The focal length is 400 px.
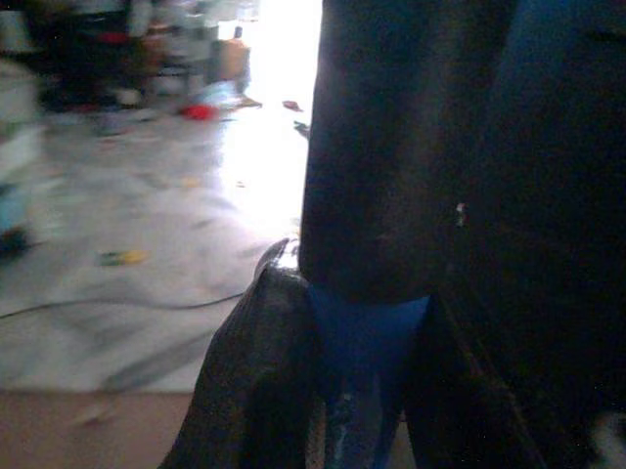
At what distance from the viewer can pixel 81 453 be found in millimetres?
845

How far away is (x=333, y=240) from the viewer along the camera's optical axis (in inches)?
2.42

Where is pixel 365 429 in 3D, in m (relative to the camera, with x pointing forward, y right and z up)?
(0.077, 0.010, -0.039)

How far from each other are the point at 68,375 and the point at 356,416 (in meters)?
1.130

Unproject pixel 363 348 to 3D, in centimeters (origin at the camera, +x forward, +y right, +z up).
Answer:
(6.9, 0.9, -2.0)

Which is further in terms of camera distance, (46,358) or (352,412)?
(46,358)

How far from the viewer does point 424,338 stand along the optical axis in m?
0.070

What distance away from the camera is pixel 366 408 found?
0.075m

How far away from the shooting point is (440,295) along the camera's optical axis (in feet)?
0.222

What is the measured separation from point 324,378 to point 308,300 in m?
0.016

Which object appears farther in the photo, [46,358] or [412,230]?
[46,358]

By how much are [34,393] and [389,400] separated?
112.7 centimetres

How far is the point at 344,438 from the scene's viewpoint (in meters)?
0.078

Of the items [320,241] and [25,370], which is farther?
[25,370]

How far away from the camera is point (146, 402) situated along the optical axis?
961mm

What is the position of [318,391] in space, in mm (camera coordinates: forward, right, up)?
(73, 1, -30)

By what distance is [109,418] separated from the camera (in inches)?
35.80

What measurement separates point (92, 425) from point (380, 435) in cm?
103.5

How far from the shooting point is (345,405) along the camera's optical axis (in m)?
0.075

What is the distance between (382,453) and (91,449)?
3.304 ft
